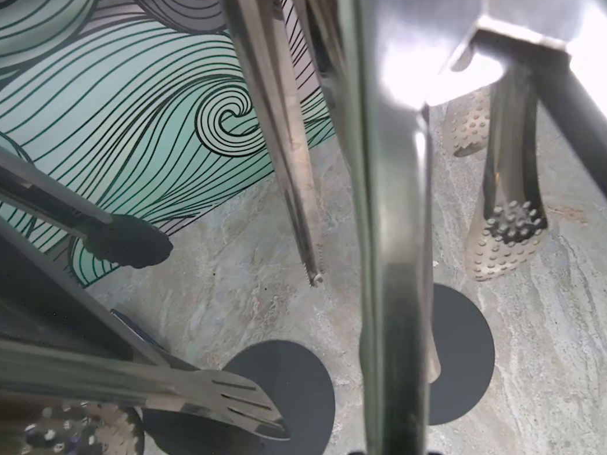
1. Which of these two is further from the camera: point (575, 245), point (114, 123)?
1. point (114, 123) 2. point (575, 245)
1.
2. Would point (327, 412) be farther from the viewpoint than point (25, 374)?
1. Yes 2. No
1.
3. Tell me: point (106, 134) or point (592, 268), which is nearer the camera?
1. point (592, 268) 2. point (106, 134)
1.
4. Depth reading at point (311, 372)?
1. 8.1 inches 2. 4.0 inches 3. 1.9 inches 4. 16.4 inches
4.
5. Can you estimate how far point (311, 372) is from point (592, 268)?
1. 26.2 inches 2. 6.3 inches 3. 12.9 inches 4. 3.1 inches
3.
